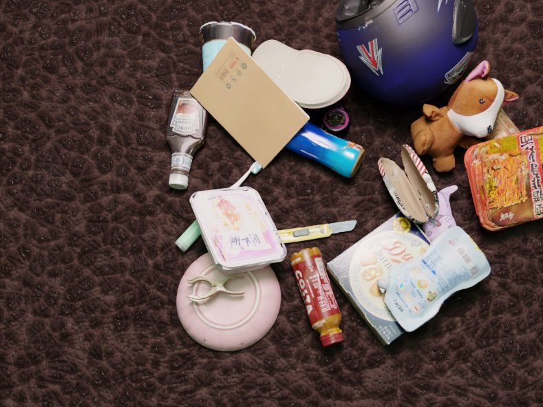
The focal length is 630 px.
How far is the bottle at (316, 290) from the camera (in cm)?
113.0
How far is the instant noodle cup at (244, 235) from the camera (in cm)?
113.6
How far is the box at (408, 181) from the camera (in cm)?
116.3
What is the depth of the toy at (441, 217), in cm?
117.5
